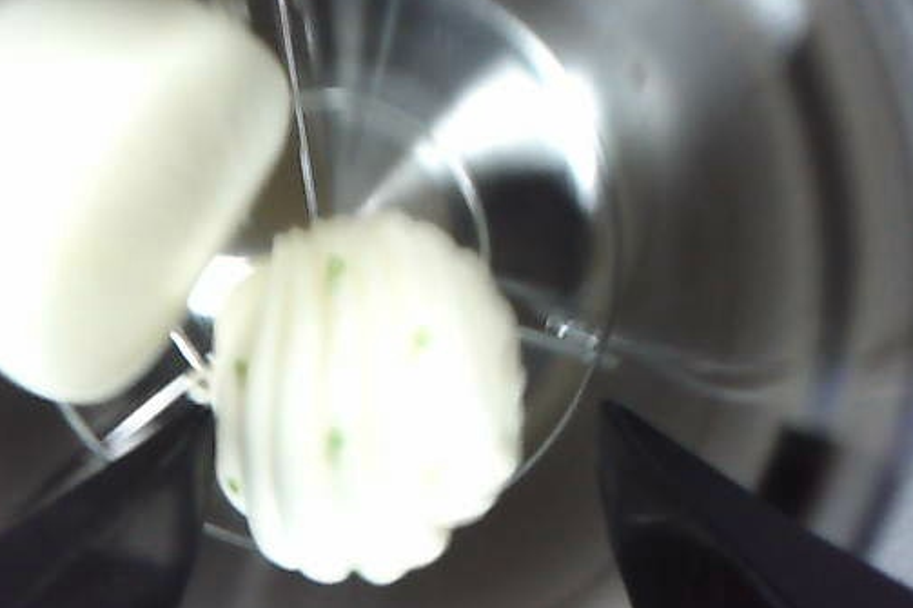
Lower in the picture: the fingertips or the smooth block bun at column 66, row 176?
the fingertips
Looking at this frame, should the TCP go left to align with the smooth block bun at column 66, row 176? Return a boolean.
true
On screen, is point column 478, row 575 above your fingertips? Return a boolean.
false
